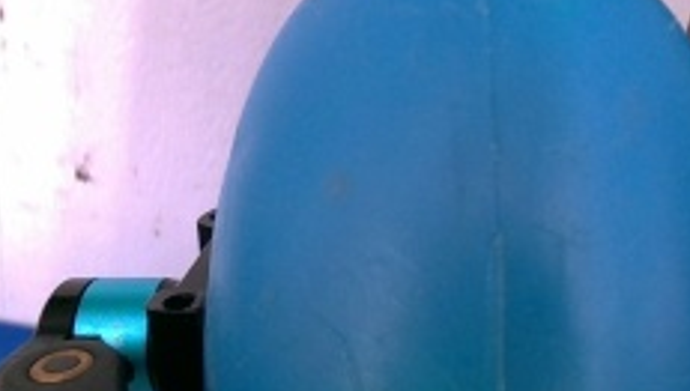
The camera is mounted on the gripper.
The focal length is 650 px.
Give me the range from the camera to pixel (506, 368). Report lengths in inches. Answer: 2.4 in or so.
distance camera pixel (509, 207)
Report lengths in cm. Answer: 6.5 cm or so.
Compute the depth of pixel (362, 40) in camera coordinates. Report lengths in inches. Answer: Somewhere near 2.9 in.
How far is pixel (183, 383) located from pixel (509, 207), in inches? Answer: Looks like 2.0 in.
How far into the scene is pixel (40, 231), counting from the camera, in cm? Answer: Maybe 31.9 cm.
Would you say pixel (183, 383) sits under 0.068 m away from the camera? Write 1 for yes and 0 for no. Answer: 0
